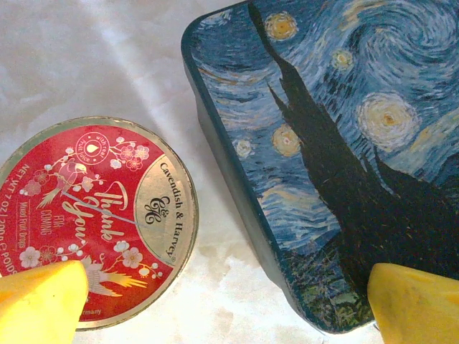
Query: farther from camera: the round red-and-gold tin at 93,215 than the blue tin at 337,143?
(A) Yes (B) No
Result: A
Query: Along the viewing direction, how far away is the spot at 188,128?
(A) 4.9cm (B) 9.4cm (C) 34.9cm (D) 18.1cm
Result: D
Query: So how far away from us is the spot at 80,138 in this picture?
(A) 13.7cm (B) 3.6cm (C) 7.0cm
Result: A
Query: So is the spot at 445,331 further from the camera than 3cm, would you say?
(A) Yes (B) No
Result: A
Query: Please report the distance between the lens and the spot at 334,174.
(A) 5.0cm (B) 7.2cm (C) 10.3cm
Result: C
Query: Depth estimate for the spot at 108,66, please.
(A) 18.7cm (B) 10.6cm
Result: A
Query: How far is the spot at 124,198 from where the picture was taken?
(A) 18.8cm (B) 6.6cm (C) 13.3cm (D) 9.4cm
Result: C
